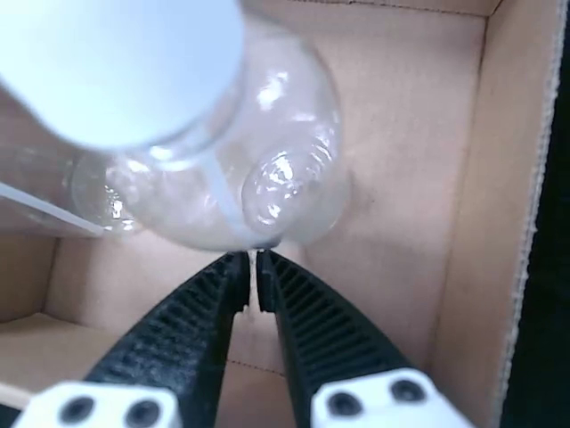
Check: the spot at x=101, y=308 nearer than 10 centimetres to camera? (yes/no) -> No.
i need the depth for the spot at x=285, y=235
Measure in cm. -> Around 14.7 centimetres.
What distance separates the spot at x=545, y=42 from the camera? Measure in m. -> Maybe 0.099 metres.
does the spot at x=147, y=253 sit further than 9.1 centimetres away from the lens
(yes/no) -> Yes.
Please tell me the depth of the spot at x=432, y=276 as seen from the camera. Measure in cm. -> Its depth is about 14.1 centimetres.
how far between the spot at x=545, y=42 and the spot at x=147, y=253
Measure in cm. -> 14.3 centimetres
